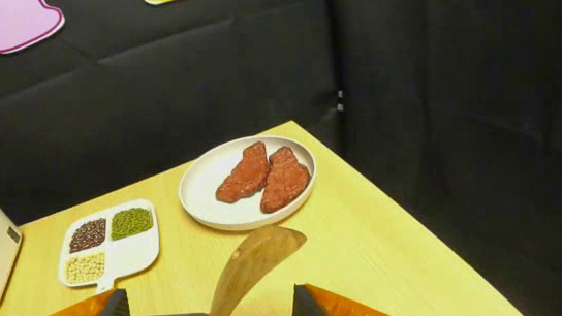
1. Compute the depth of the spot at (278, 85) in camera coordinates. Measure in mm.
776 millimetres
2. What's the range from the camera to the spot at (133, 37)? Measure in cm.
54.9 centimetres
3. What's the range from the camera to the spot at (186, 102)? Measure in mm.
665 millimetres
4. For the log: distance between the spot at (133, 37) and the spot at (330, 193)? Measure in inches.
18.7 inches
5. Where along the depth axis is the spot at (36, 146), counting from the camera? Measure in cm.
51.6 centimetres
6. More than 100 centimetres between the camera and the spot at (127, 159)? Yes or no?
No
